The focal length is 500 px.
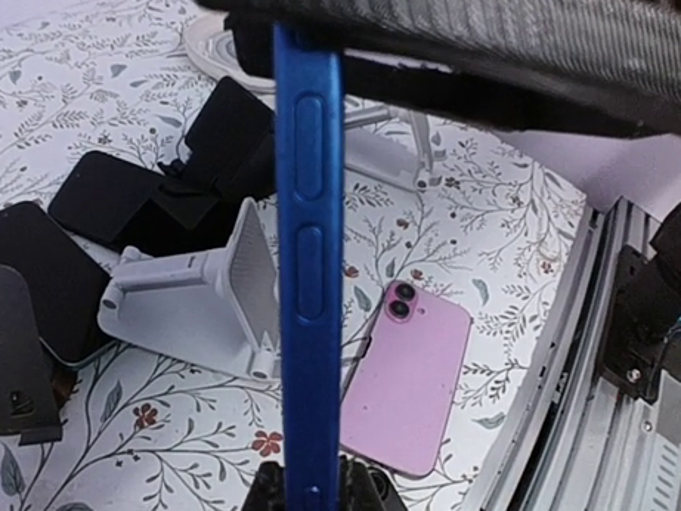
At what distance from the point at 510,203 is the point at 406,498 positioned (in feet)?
1.10

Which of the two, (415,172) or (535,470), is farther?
(415,172)

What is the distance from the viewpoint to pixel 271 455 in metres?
0.28

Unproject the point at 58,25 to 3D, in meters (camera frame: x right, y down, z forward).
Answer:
(-0.362, -0.294, 0.530)

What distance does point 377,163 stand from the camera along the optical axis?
0.49 meters

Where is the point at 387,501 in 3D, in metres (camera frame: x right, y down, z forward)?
(0.029, 0.144, 0.272)

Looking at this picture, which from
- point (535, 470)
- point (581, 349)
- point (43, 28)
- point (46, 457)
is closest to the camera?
point (46, 457)

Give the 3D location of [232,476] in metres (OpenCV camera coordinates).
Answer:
(-0.059, 0.126, 0.263)

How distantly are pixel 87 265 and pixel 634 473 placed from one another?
0.43m

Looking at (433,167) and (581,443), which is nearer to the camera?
(581,443)

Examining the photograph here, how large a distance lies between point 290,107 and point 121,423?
0.884ft

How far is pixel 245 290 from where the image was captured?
261 millimetres

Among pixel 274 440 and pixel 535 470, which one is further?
pixel 535 470

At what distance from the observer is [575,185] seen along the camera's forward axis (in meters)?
0.61

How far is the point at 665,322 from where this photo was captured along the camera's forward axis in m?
0.40

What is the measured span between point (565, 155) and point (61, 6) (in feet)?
2.32

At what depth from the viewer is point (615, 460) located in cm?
32.8

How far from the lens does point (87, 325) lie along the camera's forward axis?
0.924 ft

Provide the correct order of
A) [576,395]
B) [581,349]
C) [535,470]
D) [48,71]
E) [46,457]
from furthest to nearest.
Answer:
1. [48,71]
2. [581,349]
3. [576,395]
4. [535,470]
5. [46,457]

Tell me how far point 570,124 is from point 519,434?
0.28m

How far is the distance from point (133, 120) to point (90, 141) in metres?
0.05

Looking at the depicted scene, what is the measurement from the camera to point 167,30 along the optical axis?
57.9cm

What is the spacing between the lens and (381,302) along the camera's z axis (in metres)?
0.38
